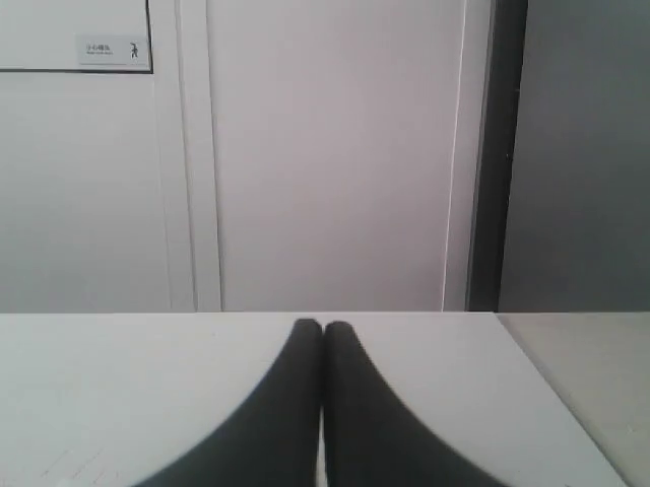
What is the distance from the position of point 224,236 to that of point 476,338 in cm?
46.0

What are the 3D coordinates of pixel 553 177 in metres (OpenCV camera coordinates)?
(0.360, -0.069, 0.794)

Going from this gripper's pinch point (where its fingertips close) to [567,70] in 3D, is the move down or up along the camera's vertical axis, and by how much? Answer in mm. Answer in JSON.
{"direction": "up", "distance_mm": 251}

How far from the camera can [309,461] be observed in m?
0.072

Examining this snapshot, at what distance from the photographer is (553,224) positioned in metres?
0.815

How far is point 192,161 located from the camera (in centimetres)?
86.2

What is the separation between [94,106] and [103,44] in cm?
10.0

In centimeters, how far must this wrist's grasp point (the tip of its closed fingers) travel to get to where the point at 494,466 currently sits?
41.7

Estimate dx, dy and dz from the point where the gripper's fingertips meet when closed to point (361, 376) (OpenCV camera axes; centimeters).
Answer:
(0.7, -0.5, -3.5)

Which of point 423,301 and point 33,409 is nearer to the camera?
point 33,409

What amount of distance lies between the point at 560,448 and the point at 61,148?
83.8 cm

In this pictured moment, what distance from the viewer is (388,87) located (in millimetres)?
834

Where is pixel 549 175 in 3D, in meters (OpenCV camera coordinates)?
(0.357, -0.073, 0.797)

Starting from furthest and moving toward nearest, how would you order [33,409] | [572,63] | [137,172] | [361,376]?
1. [137,172]
2. [572,63]
3. [33,409]
4. [361,376]

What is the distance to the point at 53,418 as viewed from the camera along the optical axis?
53.6 centimetres

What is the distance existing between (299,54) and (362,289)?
427mm

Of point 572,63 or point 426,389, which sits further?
point 572,63

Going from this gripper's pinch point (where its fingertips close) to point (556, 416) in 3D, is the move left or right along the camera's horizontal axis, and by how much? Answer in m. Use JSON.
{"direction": "right", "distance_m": 0.240}

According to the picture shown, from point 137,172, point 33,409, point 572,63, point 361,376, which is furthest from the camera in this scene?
point 137,172

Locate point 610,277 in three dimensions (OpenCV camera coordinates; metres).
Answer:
(0.441, 0.087, 0.776)

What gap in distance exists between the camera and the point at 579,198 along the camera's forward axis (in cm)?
77.2

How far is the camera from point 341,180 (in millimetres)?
869

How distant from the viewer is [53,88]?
835mm

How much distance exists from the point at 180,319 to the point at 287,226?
0.245 m

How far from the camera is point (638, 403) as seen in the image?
1.781 feet

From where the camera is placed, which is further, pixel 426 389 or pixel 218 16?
pixel 218 16

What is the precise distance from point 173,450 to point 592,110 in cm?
69.0
